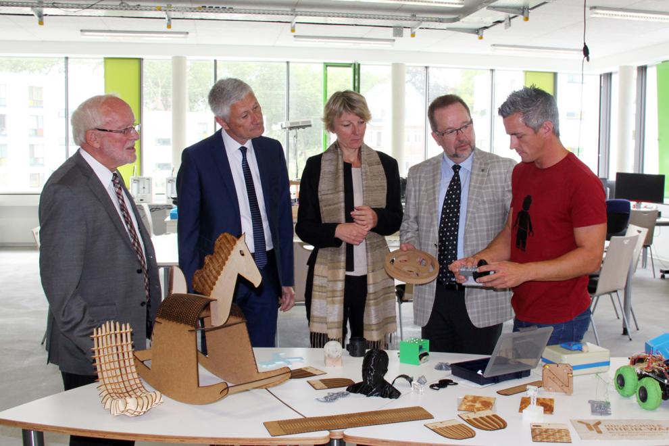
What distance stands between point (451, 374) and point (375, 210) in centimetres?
99

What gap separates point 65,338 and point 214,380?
565 millimetres

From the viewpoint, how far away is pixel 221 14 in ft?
30.1

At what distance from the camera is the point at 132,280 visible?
2.33 meters

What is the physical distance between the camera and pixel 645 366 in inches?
83.1

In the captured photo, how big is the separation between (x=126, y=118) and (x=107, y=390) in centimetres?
103

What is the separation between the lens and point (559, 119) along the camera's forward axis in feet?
8.29

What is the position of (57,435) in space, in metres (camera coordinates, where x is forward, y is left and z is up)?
(3.62, 1.61, -1.24)

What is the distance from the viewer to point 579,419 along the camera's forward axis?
189 cm

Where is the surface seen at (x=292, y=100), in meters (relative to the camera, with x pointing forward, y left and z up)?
(12.62, 0.86, 2.49)

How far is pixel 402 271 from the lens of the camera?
2.67 metres

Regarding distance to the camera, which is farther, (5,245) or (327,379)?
(5,245)

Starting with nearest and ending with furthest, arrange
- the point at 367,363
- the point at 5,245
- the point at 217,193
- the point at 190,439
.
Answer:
the point at 190,439 < the point at 367,363 < the point at 217,193 < the point at 5,245

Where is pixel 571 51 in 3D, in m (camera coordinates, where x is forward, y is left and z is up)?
(11.52, -4.39, 3.18)

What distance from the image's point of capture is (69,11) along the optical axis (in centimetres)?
894

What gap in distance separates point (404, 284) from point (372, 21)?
5.96m

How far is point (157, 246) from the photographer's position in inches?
216

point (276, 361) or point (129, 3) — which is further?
point (129, 3)

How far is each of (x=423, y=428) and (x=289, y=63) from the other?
11.4 m

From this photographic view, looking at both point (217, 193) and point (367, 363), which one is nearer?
point (367, 363)

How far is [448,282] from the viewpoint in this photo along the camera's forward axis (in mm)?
2785

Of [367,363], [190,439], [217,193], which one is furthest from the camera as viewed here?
[217,193]

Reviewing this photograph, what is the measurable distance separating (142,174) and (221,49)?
9.39 ft
